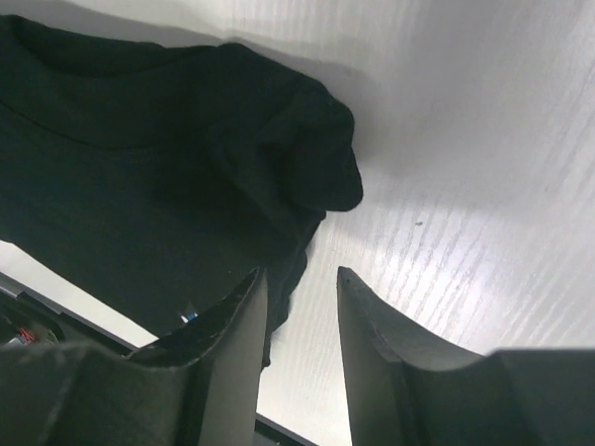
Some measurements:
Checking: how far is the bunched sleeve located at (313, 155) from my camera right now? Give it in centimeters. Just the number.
14.0
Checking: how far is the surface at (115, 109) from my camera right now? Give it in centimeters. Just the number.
14.9
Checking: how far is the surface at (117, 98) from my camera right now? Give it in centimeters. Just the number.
14.7
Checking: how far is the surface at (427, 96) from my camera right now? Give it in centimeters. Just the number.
13.2
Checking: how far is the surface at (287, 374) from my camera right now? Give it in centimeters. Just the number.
28.6
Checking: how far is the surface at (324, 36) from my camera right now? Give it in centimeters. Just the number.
13.6
